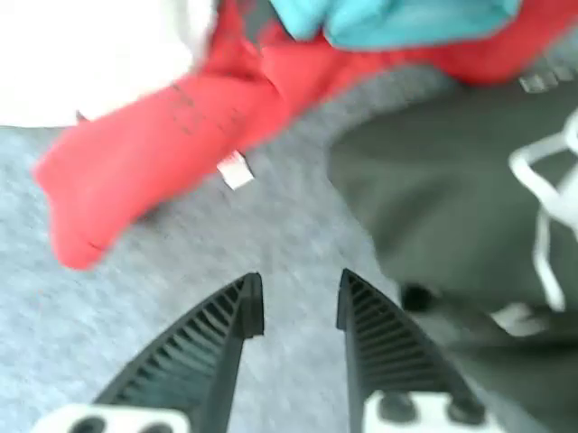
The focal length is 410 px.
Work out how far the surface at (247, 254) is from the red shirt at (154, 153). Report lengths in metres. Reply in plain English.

The direct distance between the surface at (247, 254) and the red shirt at (154, 153) works out to 0.076 m.

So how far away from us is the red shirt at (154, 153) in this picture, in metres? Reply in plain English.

The red shirt at (154, 153) has a depth from the camera of 0.178 m.

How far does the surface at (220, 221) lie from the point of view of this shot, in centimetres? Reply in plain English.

Seen from the camera, the surface at (220, 221) lies at a depth of 22.7 cm.

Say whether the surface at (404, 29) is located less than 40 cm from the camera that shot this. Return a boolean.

True

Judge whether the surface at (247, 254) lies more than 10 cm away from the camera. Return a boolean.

True

